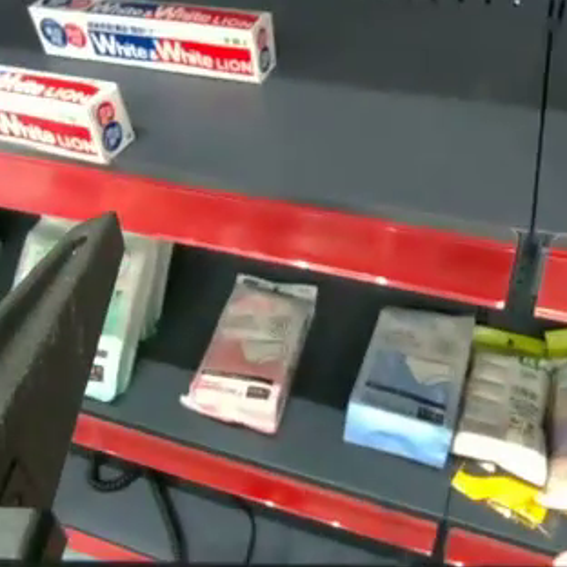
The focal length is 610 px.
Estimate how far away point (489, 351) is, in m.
0.76
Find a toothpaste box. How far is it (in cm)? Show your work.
Location: (209, 42)
Edge pixels: (149, 67), (156, 2)
Apparent span = sqrt((156 - 149)^2 + (67 - 2)^2) = 65 px
True span: about 5.0 cm
Depth = focal length * true span / apparent span = 610 * 5.0 / 65 = 46.9 cm
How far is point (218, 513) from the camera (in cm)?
102.9
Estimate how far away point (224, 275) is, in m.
0.90
